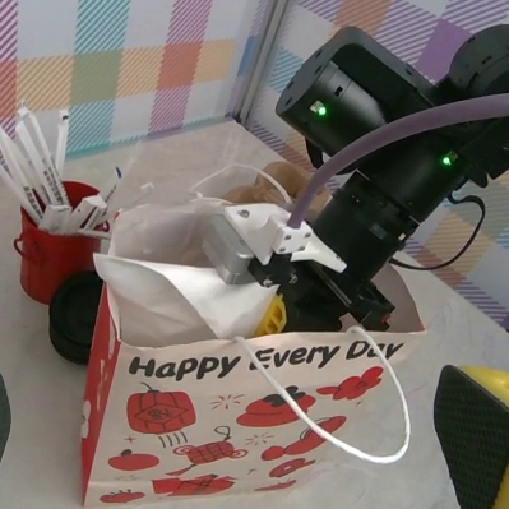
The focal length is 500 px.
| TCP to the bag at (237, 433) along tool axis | 18.6 centimeters. |
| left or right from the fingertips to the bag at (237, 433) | Right. |
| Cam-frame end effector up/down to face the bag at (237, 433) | Down. |
